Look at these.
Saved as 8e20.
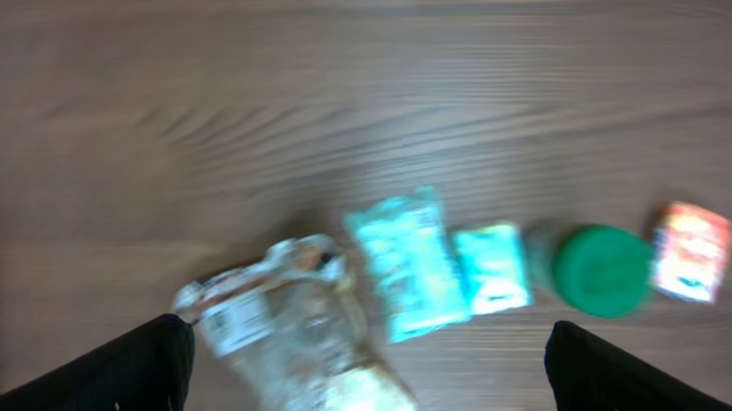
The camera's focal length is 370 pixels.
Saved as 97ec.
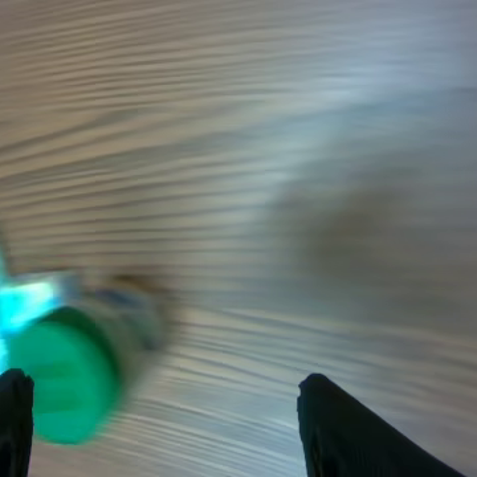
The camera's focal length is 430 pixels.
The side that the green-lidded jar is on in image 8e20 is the right.
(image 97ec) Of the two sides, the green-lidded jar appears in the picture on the left.
